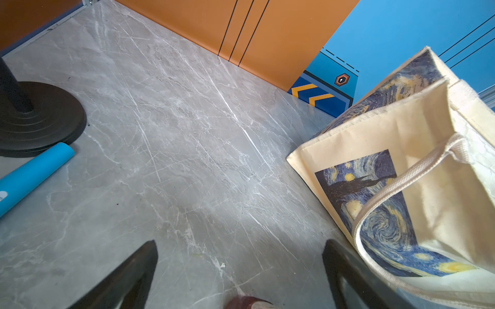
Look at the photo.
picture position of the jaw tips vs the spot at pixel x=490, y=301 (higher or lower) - Higher.
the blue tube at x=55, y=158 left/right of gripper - Left.
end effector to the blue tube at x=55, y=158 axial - 0.133m.
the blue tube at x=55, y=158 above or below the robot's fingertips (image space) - Above.
